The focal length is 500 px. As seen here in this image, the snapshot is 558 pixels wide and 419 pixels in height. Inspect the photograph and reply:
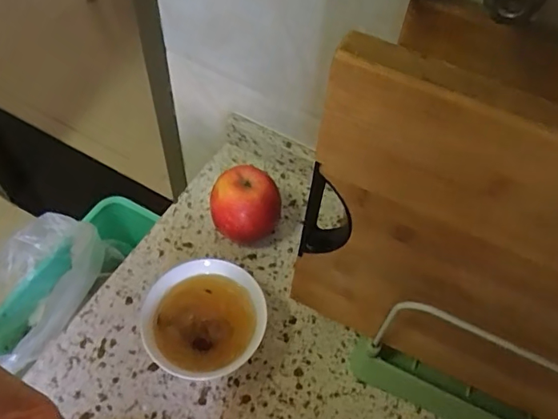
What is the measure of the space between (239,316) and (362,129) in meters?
0.266

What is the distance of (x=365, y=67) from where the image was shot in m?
0.245

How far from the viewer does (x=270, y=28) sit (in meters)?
0.489

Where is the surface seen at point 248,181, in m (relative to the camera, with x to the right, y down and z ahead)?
(-0.032, -0.030, 0.533)

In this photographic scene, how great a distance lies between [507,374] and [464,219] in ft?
0.626

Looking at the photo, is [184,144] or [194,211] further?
[184,144]

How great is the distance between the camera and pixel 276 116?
1.918 ft

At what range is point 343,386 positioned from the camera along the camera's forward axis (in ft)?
1.617

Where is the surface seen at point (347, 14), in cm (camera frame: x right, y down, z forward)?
(5.9, -16.8, 42.6)

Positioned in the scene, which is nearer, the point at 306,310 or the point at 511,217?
the point at 511,217

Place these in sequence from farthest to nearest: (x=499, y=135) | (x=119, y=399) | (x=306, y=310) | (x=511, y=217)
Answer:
(x=306, y=310)
(x=119, y=399)
(x=511, y=217)
(x=499, y=135)

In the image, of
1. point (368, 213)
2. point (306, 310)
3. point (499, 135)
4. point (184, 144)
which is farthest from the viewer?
point (184, 144)

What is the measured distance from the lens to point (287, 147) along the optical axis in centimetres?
60.1

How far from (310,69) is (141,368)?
1.105 ft

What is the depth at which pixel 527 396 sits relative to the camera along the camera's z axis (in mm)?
423

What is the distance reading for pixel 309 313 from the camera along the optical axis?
1.739 ft

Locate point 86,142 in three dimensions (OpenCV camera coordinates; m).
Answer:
(-0.603, -0.213, 1.604)

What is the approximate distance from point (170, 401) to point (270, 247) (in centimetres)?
18.7

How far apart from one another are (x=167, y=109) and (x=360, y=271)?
0.414 meters

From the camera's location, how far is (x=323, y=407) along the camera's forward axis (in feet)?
1.582

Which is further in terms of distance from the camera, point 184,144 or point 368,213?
point 184,144

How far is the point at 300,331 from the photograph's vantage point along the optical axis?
0.520 m

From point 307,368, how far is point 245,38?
340 millimetres
